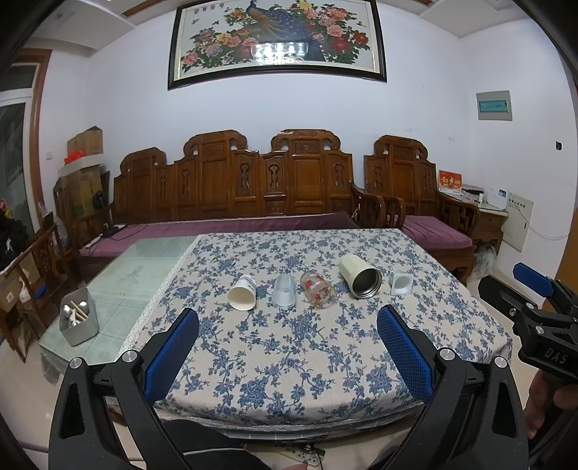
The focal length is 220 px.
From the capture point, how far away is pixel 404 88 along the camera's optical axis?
1.350 m

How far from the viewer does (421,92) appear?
53.03 inches

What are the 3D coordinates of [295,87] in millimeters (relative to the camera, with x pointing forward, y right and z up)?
(1385, 54, 1206)

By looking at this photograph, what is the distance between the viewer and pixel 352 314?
509 mm

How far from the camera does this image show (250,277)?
586 millimetres

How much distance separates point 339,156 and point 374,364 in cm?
151.9

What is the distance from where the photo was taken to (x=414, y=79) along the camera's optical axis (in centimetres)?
130.4

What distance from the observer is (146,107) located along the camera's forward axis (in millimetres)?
1358

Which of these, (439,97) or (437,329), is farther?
(439,97)

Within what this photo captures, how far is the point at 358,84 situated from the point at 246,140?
39.82 inches

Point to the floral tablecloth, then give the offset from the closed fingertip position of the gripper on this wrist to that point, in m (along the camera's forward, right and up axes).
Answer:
[289, 361], offset (0.257, 0.001, -0.189)

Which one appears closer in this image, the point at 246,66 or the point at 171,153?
the point at 246,66

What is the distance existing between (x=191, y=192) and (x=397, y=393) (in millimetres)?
1753

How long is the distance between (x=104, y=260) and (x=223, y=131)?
126.5 cm

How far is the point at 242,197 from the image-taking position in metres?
1.611

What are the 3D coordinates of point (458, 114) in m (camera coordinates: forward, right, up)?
(1.383, 1.639, 1.268)

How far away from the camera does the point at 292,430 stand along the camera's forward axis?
326 mm

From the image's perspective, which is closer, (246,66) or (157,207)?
(246,66)
